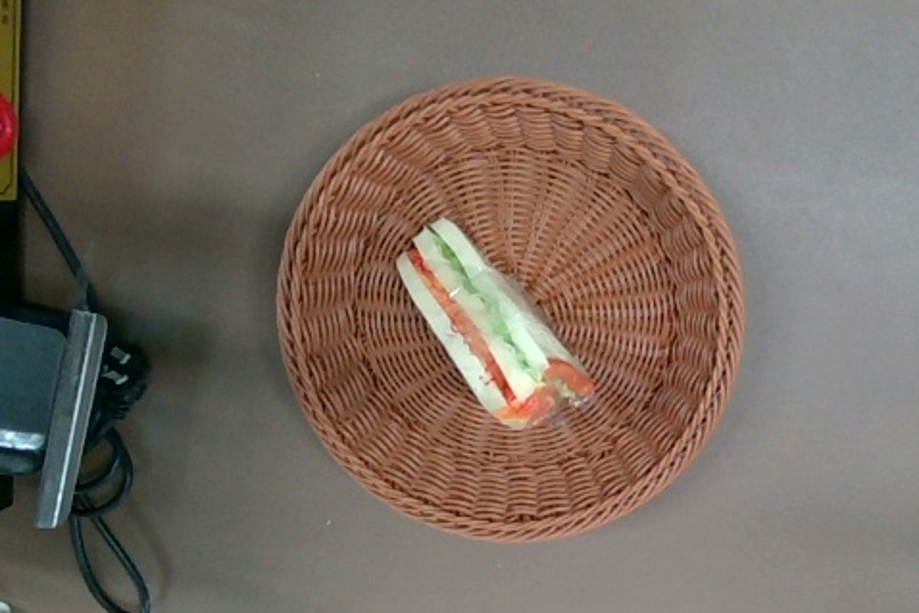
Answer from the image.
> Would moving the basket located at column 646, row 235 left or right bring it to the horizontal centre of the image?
left
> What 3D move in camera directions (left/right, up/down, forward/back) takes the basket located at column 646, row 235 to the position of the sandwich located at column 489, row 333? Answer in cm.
left: 9.8; down: 7.1; back: 7.1
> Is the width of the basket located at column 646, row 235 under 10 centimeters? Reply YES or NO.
NO.
